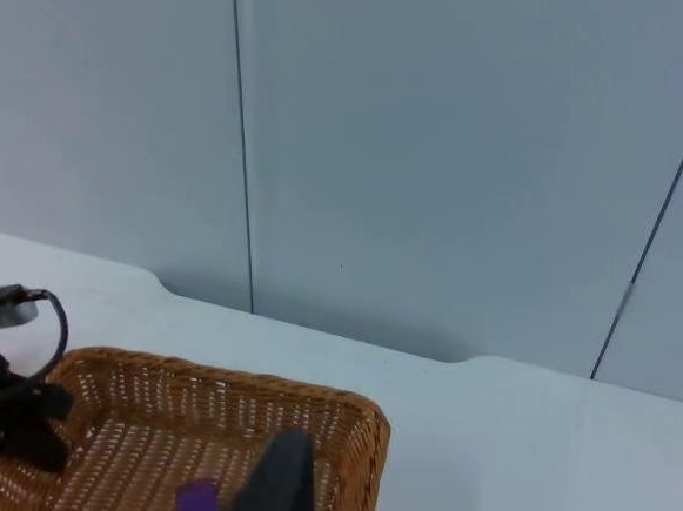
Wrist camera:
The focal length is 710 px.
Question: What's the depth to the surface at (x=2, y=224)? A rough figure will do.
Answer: About 92 cm

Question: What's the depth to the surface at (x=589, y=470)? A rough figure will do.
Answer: About 69 cm

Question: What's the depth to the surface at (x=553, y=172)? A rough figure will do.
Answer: About 64 cm

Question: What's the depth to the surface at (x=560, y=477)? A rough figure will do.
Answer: About 68 cm

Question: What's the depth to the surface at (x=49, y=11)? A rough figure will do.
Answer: About 70 cm

